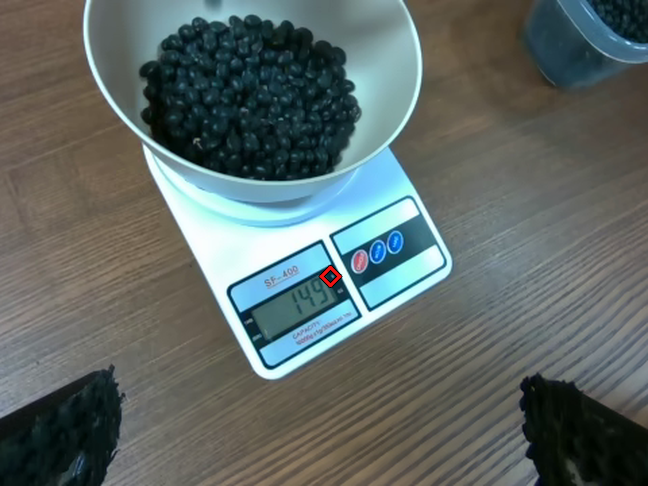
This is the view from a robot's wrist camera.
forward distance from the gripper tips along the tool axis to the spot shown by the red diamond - 0.168 m.
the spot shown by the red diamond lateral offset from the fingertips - Left by 0.003 m.
